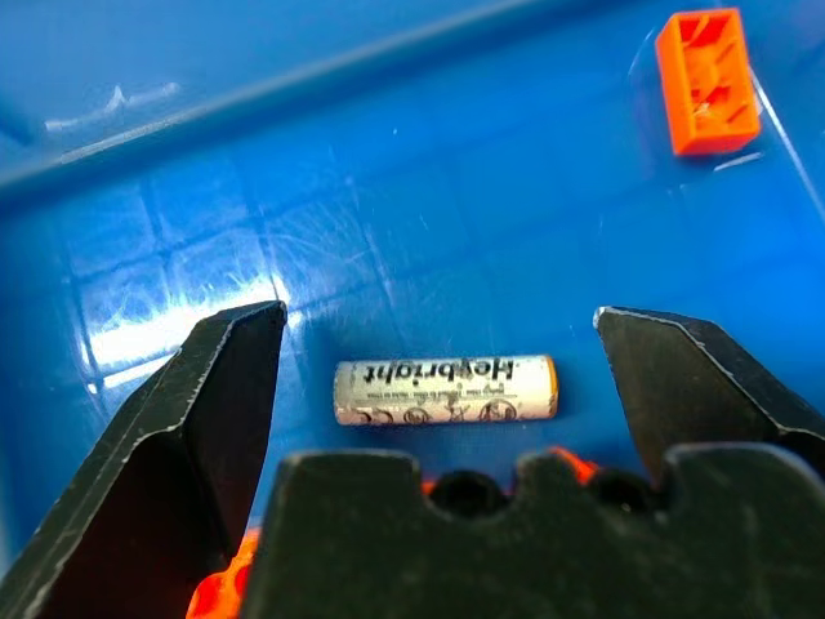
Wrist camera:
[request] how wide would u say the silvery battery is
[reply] 13 mm
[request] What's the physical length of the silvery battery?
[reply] 46 mm
